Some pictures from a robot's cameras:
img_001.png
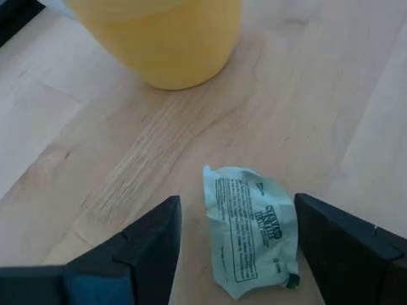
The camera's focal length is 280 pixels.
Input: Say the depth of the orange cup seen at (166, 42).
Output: 0.120 meters
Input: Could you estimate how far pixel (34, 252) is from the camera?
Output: 0.119 meters
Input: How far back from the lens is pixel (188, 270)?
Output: 0.101 meters
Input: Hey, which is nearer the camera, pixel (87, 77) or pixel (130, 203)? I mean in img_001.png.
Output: pixel (130, 203)
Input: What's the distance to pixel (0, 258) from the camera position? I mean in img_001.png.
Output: 0.122 meters
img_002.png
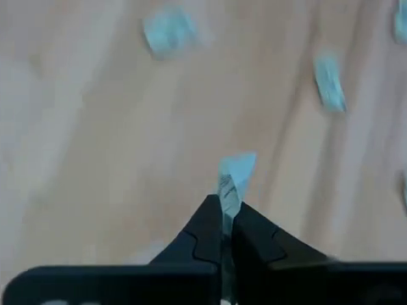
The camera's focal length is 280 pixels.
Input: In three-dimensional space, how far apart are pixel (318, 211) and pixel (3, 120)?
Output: 0.303 meters
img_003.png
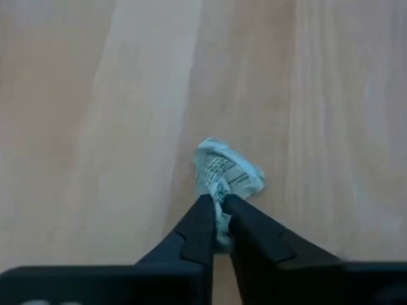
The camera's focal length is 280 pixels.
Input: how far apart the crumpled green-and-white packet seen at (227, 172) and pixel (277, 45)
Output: 0.069 meters
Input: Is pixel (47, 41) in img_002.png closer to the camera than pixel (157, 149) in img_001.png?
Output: no
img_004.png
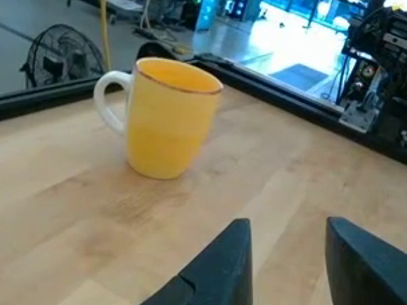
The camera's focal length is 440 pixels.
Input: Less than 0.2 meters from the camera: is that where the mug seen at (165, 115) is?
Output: no
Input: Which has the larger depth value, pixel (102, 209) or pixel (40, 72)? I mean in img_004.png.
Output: pixel (40, 72)
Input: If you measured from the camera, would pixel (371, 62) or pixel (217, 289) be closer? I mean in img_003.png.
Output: pixel (217, 289)
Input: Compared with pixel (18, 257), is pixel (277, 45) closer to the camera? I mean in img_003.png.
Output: no
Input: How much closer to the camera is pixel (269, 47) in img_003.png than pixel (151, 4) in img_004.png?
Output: 4.610 meters
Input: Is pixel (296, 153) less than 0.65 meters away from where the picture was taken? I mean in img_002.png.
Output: yes
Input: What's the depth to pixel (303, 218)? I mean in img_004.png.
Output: 0.452 meters
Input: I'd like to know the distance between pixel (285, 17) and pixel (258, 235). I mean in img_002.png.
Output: 0.291 meters
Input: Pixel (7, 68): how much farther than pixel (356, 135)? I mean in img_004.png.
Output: 2.176 meters
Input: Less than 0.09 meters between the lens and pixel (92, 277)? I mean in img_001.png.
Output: yes
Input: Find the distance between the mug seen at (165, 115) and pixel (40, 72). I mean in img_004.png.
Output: 1.722 meters
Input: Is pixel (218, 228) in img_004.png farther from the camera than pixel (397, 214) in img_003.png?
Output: yes
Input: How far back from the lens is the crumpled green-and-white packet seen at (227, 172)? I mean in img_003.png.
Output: 0.112 meters
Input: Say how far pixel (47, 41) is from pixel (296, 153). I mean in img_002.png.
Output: 0.261 meters
